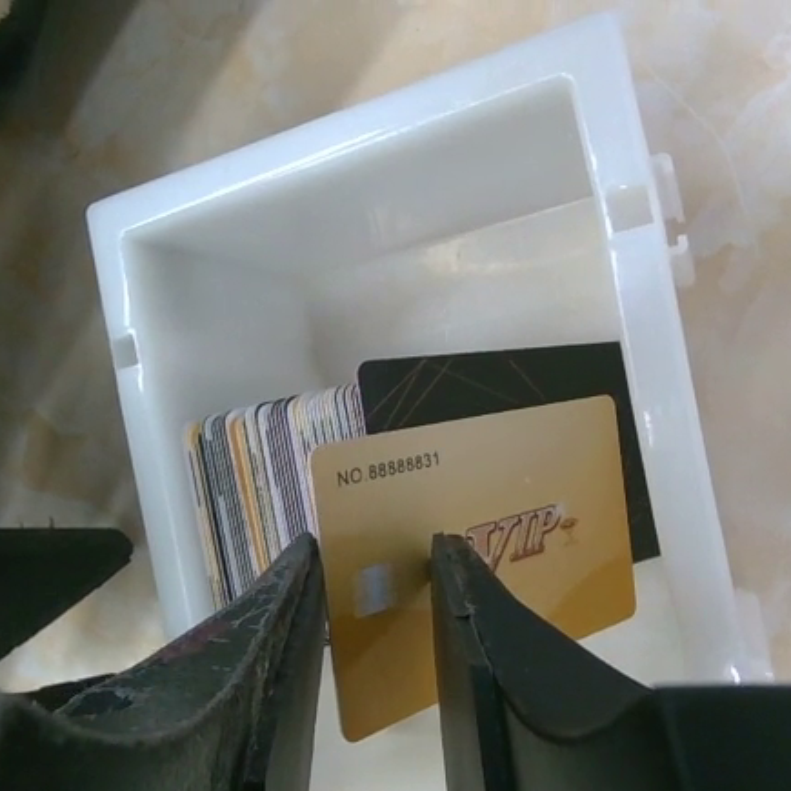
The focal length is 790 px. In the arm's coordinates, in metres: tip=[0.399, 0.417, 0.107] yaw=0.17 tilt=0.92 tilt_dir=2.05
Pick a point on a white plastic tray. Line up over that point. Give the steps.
White plastic tray: pixel (437, 224)
Spot straight below the gripper: (381, 546)
Offset right in the image ≈ -0.012 m, ignoring height (the point only appears right of the landing spot because of the viewpoint)
Offset up in the image ≈ 0.078 m
Image right, in the arm's axes = (cos(yaw), sin(yaw)) = (cos(0.17), sin(0.17)) = (0.986, 0.169)
Image up, in the arm's axes = (-sin(yaw), cos(yaw)) = (-0.169, 0.986)
Move = offset right × image right + offset up × image up = -0.012 × (0.986, 0.169) + 0.078 × (-0.169, 0.986) = (-0.025, 0.075) m
New position = tip + move = (0.399, 0.417) + (-0.025, 0.075) = (0.374, 0.492) m
Length of the move = √((-0.025)² + 0.075²) = 0.079 m
Lined up to begin with (within 0.02 m)? 0.079 ≥ 0.02, so no
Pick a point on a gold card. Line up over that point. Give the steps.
Gold card: pixel (506, 479)
Spot straight below the gripper: (381, 546)
Offset right in the image ≈ 0.021 m
Offset up in the image ≈ 0.014 m
Image right, in the arm's axes = (cos(yaw), sin(yaw)) = (cos(0.17), sin(0.17)) = (0.986, 0.169)
Image up, in the arm's axes = (-sin(yaw), cos(yaw)) = (-0.169, 0.986)
Move = offset right × image right + offset up × image up = 0.021 × (0.986, 0.169) + 0.014 × (-0.169, 0.986) = (0.018, 0.017) m
New position = tip + move = (0.399, 0.417) + (0.018, 0.017) = (0.417, 0.434) m
Length of the move = √(0.018² + 0.017²) = 0.025 m
Lined up to begin with (within 0.02 m)? 0.025 ≥ 0.02, so no
